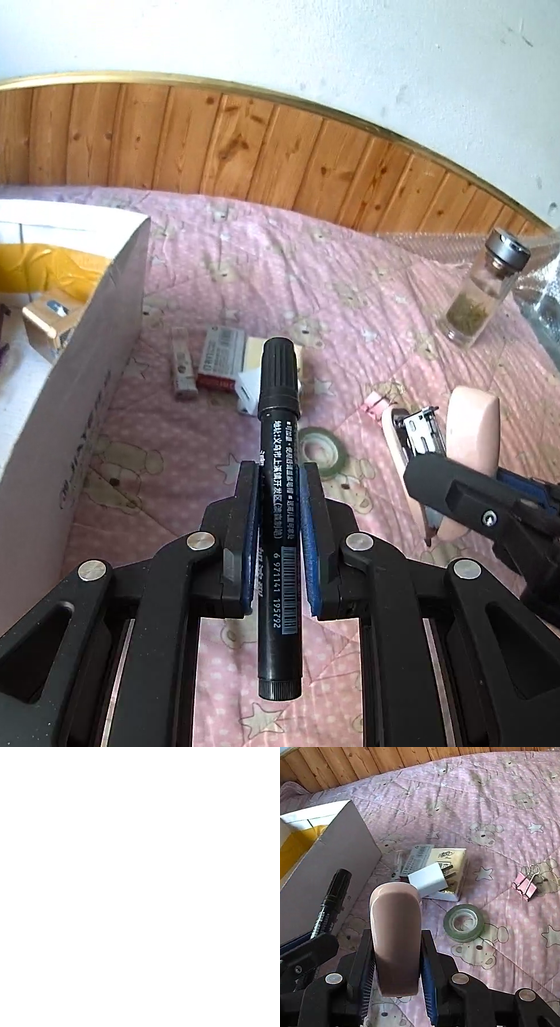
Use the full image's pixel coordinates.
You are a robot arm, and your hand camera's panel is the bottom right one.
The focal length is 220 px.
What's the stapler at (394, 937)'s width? 2.2 cm
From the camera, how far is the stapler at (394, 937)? 9.8 cm
